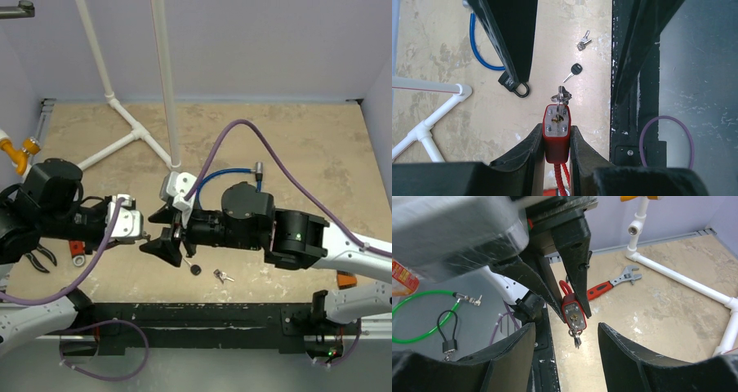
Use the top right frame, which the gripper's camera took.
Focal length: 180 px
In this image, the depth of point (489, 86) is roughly 0.510 meters.
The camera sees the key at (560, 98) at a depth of 0.125 meters.
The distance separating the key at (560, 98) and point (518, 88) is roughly 0.392 meters.
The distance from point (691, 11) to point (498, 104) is 0.552 meters.
